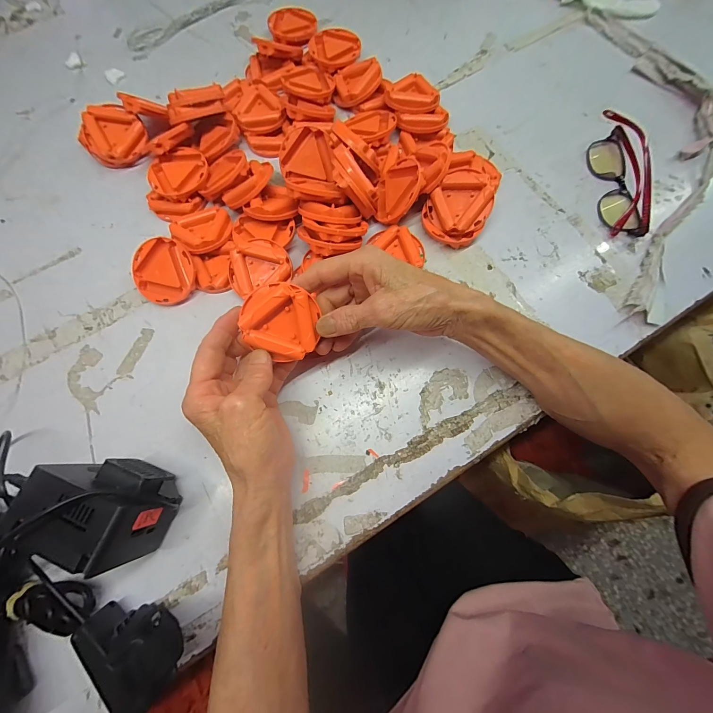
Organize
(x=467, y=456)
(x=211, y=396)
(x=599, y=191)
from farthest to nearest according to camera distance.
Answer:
1. (x=599, y=191)
2. (x=467, y=456)
3. (x=211, y=396)

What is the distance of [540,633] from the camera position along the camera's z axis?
304mm

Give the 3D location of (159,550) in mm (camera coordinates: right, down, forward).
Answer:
(-162, 159, 262)

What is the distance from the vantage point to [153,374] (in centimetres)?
30.8

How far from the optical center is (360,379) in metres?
0.30

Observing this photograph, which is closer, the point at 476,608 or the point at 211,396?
the point at 211,396

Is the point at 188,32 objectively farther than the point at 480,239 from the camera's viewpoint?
Yes

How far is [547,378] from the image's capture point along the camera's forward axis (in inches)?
10.02

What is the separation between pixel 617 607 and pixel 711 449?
1071 millimetres

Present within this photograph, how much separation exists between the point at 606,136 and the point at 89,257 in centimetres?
59.9

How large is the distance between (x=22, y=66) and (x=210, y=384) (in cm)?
58.5

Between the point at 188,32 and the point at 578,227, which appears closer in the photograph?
the point at 578,227

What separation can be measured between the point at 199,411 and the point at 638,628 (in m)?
1.33

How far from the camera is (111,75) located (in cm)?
42.3

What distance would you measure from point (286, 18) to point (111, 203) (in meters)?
0.34

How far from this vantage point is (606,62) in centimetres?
41.0

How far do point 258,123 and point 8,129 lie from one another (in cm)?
32.8

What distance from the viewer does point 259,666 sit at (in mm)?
204

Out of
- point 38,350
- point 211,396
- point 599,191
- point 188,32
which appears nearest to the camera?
point 211,396

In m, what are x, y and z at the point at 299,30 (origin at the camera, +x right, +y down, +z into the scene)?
(-0.075, -0.431, 0.422)

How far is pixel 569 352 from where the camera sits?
24.3 cm

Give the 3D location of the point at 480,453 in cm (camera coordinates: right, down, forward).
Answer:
(10.8, 8.4, 27.8)

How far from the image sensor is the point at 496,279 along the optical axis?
1.070ft
